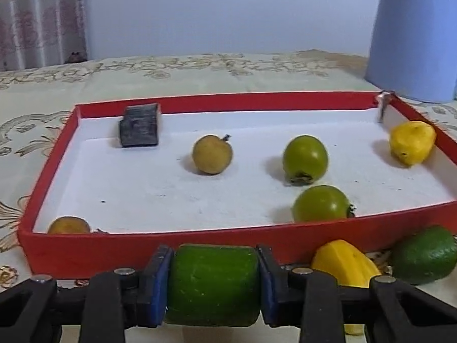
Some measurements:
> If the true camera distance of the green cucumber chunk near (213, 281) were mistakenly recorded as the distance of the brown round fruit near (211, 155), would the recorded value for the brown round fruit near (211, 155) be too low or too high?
too low
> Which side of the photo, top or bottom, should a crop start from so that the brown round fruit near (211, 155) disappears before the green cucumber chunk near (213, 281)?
top
